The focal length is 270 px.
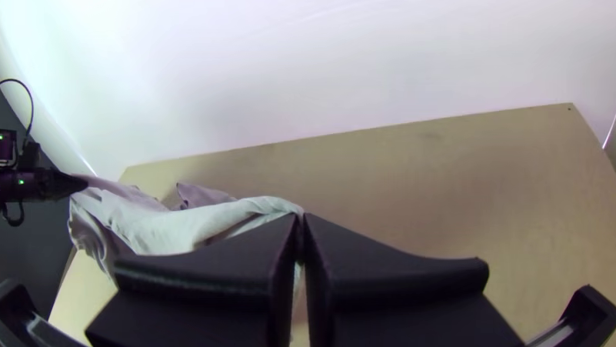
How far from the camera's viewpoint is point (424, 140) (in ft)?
1.254

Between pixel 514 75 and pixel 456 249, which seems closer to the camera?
pixel 456 249

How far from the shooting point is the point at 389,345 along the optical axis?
32mm

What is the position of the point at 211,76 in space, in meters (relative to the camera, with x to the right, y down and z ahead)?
(-0.180, -0.180, 0.449)

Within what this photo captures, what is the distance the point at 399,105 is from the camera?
0.413 m

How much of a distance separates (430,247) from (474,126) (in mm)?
217

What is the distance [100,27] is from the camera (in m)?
0.377

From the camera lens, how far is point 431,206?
30.7 cm

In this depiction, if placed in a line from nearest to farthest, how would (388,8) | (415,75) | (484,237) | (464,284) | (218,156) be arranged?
(464,284) → (484,237) → (388,8) → (415,75) → (218,156)

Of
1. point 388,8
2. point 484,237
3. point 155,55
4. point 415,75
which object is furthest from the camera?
point 155,55

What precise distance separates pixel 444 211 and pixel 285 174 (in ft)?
0.859

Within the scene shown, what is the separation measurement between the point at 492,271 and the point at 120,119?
0.848 meters

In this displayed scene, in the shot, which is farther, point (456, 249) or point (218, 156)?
point (218, 156)

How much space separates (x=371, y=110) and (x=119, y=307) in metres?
0.445

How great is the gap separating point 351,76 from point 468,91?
0.198m

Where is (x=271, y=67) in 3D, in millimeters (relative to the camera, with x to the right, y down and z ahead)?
(-62, -177, 414)

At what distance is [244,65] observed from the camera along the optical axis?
1.378 feet

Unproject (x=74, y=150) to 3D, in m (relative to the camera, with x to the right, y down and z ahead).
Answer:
(-0.997, -0.072, 0.802)

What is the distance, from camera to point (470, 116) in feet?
1.229

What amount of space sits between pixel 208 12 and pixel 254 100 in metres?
0.185

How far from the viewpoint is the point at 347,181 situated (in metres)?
0.389

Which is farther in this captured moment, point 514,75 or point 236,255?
point 514,75

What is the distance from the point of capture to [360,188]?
0.372 meters
